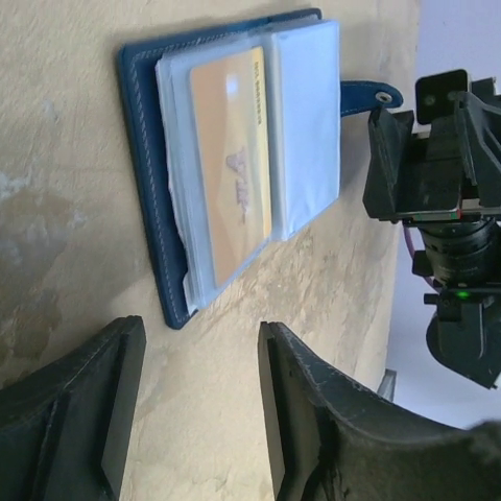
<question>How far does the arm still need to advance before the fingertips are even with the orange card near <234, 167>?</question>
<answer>0.064 metres</answer>
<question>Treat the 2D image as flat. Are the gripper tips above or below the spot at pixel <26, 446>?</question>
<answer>Above</answer>
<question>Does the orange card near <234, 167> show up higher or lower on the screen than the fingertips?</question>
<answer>Higher</answer>
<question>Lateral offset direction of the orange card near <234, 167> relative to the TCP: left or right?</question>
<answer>Right</answer>
